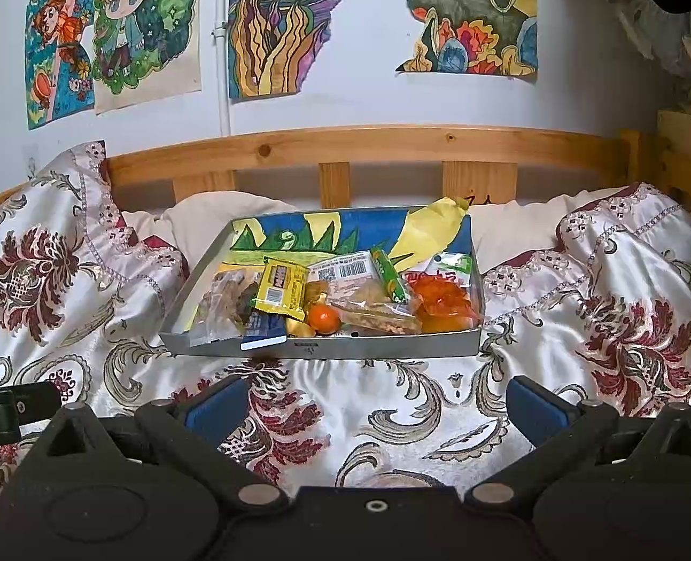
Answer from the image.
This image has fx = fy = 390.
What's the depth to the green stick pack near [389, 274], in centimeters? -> 42.6
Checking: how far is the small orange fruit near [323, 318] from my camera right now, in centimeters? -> 40.3
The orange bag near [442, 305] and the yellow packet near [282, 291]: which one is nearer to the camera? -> orange bag
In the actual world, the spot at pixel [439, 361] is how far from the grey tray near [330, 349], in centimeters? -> 10.6
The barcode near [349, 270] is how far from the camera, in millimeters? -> 498
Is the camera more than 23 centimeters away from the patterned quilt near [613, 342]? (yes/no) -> yes
